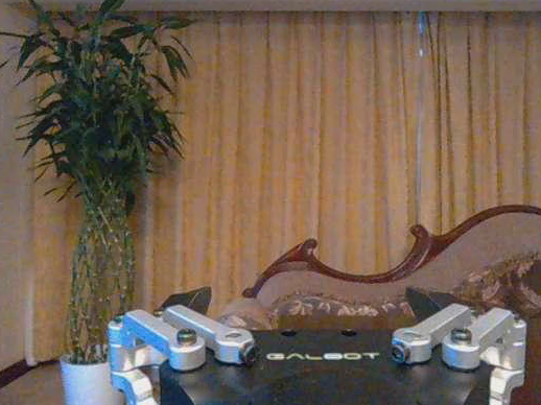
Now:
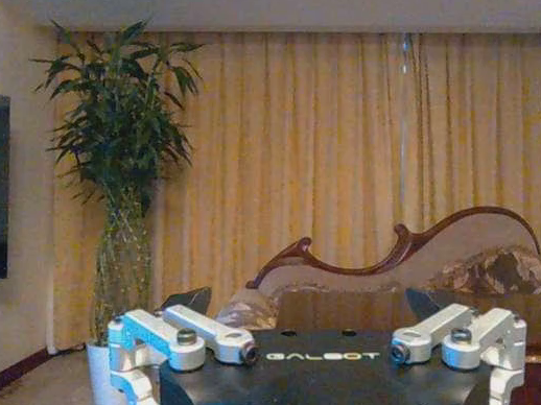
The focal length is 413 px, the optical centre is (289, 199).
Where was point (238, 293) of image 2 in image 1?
[234, 303]
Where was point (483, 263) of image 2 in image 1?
[516, 271]
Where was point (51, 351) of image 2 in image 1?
[31, 362]
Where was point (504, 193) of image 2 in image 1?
[533, 191]
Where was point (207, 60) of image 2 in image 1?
[200, 40]
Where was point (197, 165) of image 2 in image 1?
[190, 158]
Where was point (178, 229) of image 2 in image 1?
[169, 229]
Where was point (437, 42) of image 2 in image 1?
[457, 22]
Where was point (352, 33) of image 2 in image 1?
[363, 13]
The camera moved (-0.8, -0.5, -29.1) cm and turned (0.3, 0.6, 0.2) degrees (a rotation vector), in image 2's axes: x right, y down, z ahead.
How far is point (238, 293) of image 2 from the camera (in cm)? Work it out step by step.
Same point in image 1: (234, 303)
Lens distortion: small
With the camera's turn undone = (234, 303) rotated by (-0.3, -0.6, -0.2) degrees = (230, 306)
Shift in y = 306 − 293 = 13 px
Pixels from centre = 306 − 199 = 107 px
Depth = (focal length × move down − pixels from centre × move ahead) / shift = (413 × (-0.5) − 107 × (-29.1)) / 13 = (-206.5 − (-3113.7)) / 13 = 2907.2 / 13 = 223.6 cm
